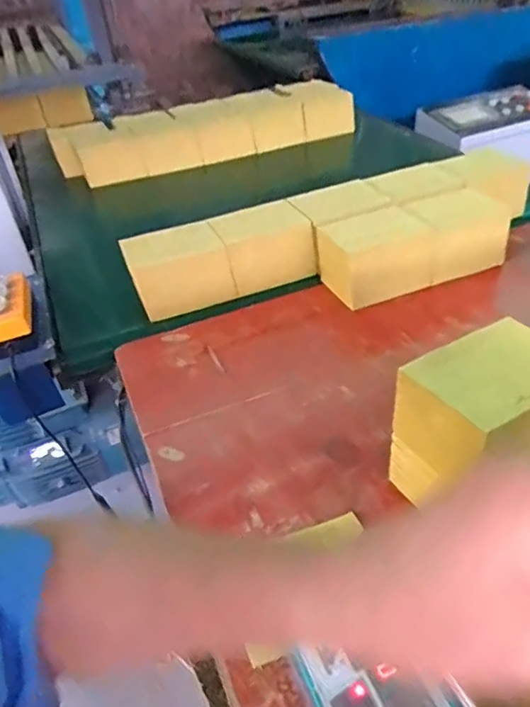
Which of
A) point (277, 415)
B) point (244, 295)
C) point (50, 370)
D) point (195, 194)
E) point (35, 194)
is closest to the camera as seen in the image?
point (277, 415)

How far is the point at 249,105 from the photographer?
5.218 feet

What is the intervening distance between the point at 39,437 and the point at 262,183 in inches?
37.64

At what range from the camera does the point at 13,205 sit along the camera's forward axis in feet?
5.046

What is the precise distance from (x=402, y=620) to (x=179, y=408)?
0.686m

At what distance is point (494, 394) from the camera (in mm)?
504

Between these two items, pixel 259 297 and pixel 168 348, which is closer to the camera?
pixel 168 348

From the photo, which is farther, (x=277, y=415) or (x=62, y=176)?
(x=62, y=176)

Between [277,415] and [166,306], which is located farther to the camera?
[166,306]

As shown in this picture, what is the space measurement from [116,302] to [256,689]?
3.240 ft

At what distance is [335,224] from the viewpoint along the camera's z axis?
928 mm

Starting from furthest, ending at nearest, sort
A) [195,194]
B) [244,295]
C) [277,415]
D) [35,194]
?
[195,194]
[35,194]
[244,295]
[277,415]

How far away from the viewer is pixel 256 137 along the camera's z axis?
5.002ft

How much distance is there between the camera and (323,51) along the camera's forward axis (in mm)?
2176

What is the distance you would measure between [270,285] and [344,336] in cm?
17.1

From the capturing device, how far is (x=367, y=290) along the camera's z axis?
0.893 metres

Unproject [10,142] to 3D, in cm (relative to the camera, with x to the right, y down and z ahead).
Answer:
(-76.7, -63.5, 161.9)

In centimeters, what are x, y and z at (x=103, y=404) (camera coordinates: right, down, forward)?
(-39.7, 12.5, 132.5)

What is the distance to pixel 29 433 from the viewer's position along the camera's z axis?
1336mm

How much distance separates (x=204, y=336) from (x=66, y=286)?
540mm

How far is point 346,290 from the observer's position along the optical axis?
88.9cm

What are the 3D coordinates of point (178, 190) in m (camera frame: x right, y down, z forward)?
(-0.243, -0.461, 1.519)

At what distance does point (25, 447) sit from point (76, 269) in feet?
1.529
